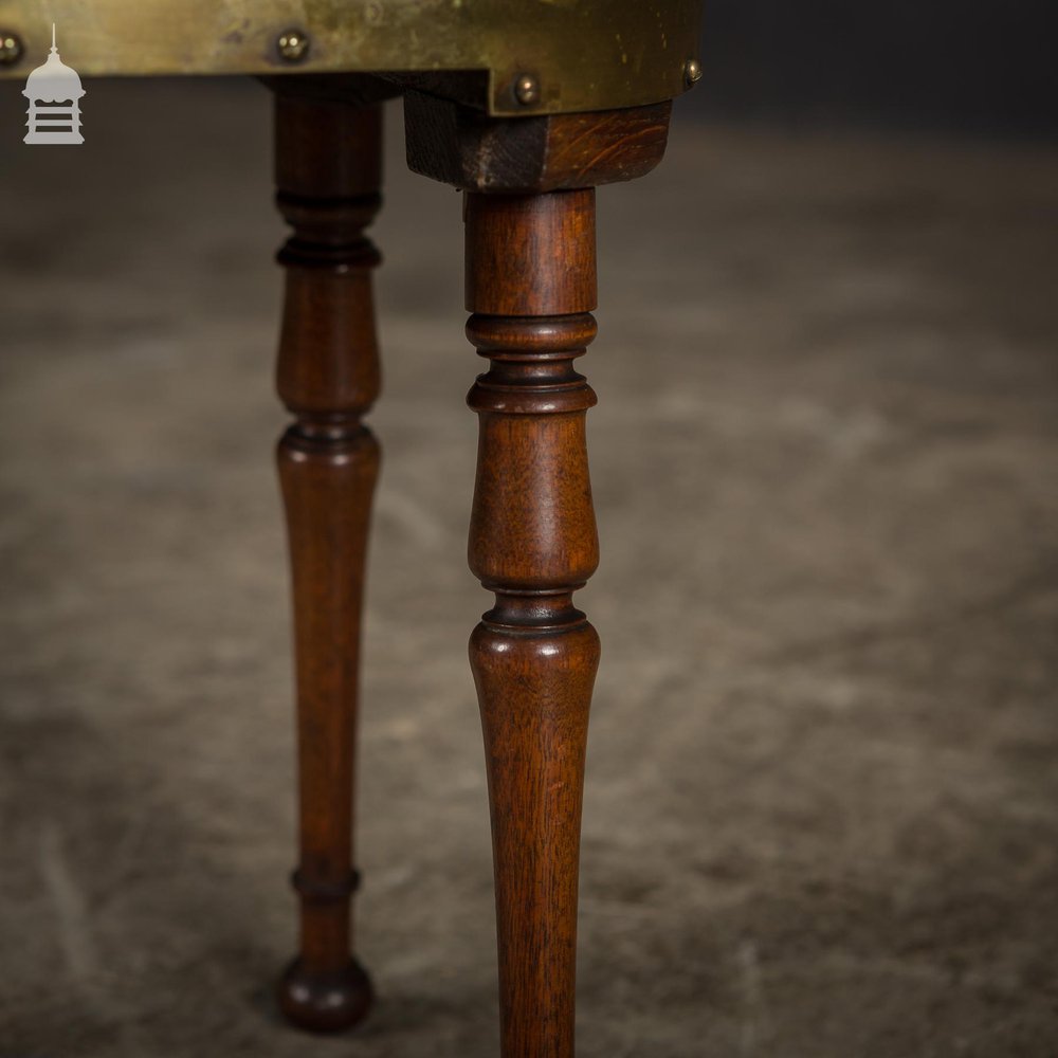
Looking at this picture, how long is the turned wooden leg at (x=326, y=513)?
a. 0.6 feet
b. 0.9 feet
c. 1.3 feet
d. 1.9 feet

c

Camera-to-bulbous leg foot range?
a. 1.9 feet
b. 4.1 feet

b

